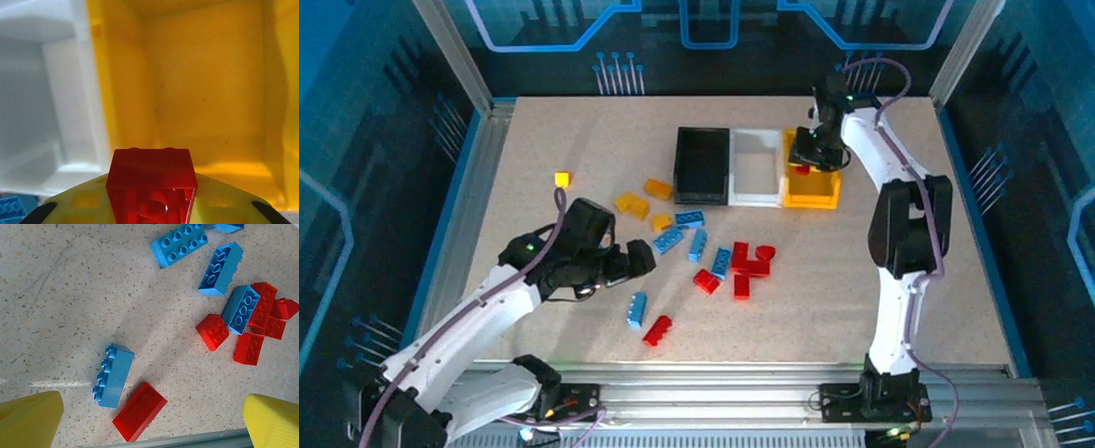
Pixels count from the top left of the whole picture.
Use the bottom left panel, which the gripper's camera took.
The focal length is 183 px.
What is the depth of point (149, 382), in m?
0.241
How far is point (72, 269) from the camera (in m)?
0.183
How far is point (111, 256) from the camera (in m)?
0.196
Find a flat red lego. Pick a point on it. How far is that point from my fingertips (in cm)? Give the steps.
Where the fingertips would meet: pixel (151, 402), depth ≈ 9.3 cm
Flat red lego: pixel (139, 412), depth ≈ 21.4 cm
Ahead = object depth - fingertip depth = 21.4 - 9.3 = 12.1 cm
Right of the fingertips ≈ -1.3 cm
Down from the fingertips ≈ 5.6 cm
Distance = sqrt(ahead^2 + right^2 + down^2) = sqrt(12.1^2 + (-1.3)^2 + 5.6^2) = 13.4 cm
